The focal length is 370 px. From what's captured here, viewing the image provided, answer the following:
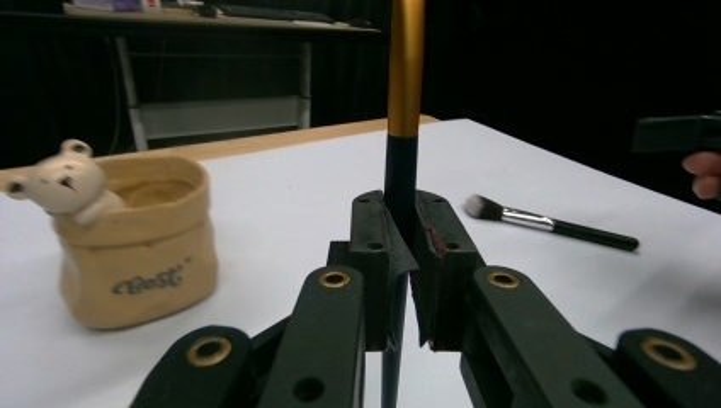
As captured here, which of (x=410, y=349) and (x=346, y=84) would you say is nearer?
(x=410, y=349)

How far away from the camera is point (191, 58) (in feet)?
5.136

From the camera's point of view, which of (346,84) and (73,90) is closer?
(73,90)

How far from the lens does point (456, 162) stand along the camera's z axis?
0.475 metres

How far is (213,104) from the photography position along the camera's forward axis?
1.693 m

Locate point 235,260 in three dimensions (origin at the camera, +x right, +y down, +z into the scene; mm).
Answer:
(-92, 41, 270)

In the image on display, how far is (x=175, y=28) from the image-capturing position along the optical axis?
0.981m

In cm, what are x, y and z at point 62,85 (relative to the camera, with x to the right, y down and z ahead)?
(-115.2, -45.7, 140.8)

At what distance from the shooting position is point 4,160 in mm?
1322

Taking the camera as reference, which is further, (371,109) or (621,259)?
(371,109)

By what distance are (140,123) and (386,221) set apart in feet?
5.504

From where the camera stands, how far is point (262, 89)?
1786 mm

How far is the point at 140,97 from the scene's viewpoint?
150.9 cm

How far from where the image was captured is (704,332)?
25.0cm

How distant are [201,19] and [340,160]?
3.102 ft

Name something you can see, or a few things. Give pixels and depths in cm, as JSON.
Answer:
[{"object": "slim brush handle", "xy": [400, 162], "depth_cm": 8.4}]

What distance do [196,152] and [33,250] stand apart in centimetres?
23.6

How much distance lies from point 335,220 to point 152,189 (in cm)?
14.7
